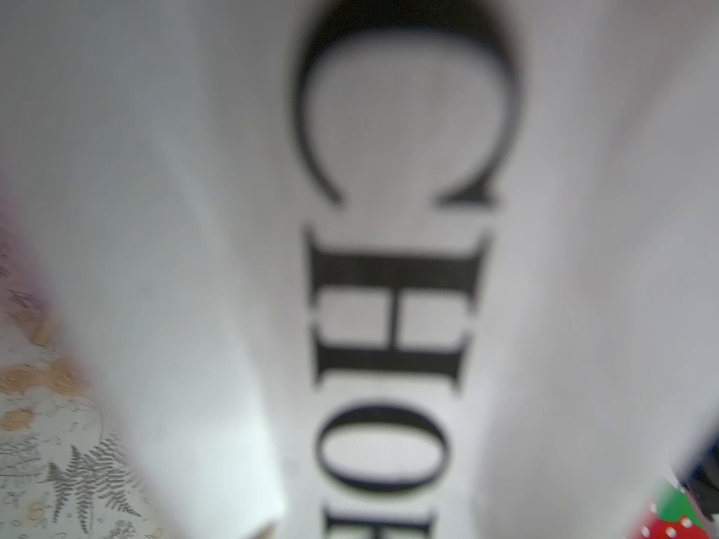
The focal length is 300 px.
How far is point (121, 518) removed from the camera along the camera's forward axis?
30.4 cm

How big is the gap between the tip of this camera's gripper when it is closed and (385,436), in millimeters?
54

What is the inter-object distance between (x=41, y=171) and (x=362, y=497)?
67 mm

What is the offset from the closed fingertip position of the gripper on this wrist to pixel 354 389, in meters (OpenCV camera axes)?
(-0.003, -0.038, -0.046)

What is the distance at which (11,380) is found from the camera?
305 millimetres

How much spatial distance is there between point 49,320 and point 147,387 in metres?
0.44

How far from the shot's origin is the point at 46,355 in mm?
334

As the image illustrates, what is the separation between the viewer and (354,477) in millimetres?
49

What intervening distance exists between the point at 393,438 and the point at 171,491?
40 millimetres

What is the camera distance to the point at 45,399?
1.032 feet

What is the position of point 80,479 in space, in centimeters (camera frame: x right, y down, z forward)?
(-27.8, 19.6, 29.9)

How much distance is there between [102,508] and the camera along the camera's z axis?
298mm

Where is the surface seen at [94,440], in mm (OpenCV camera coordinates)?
(-283, 171, 323)

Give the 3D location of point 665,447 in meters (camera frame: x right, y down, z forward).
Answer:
(0.064, 0.035, 0.059)

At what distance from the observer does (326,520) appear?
6.1 cm

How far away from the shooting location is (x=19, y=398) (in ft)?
0.99

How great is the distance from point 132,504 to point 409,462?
16.46 inches

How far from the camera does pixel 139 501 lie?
321 mm

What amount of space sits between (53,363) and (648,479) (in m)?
0.48
